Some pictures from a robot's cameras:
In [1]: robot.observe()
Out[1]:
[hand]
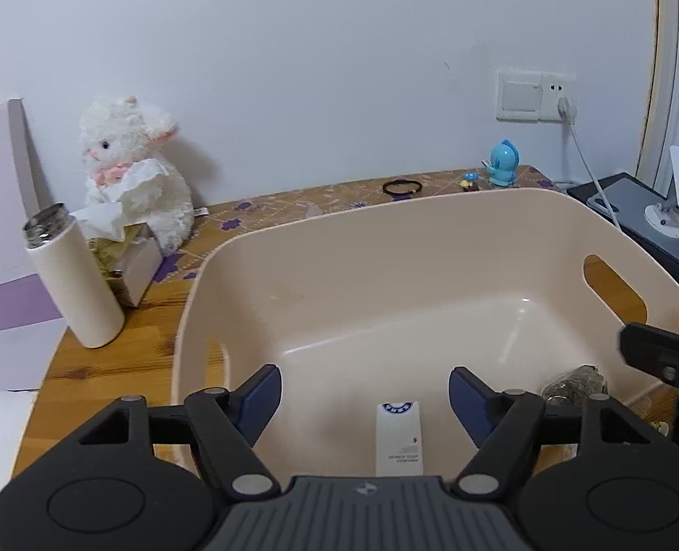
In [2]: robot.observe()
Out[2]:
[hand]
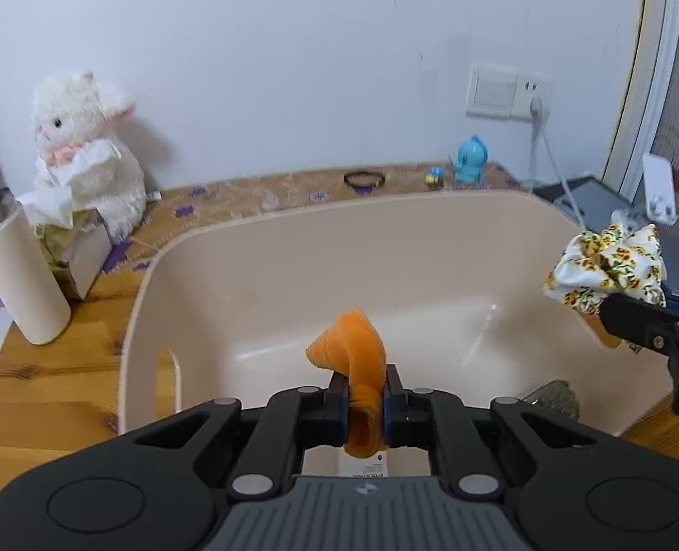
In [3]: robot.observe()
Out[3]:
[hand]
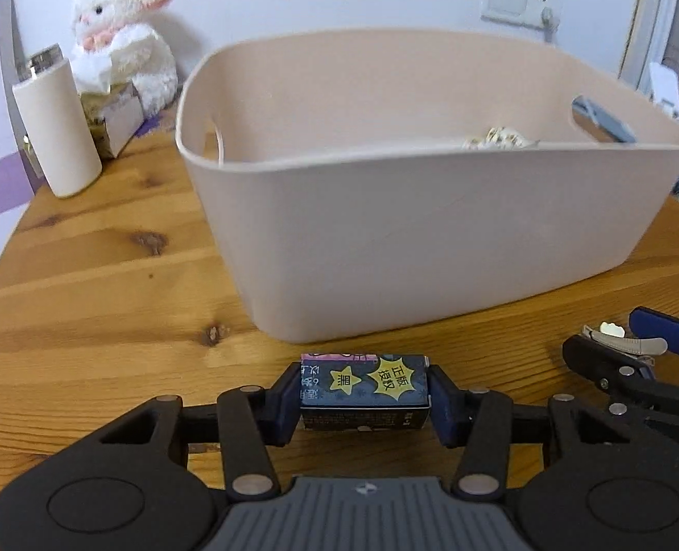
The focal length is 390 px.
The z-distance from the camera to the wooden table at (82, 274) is 10.0 inches.
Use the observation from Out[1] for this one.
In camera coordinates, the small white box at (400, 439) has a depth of 10.1 inches.
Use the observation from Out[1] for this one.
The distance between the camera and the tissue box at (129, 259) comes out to 16.2 inches.
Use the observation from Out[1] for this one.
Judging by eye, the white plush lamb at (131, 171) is 17.2 inches from the camera.
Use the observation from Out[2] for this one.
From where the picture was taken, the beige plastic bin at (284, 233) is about 10.3 inches away.
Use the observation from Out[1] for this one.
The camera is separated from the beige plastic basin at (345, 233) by 11.5 inches.
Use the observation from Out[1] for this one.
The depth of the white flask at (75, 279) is 12.7 inches.
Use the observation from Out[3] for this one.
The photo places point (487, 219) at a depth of 5.7 inches.
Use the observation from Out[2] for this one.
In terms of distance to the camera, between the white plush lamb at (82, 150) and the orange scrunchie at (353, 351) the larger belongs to the white plush lamb.
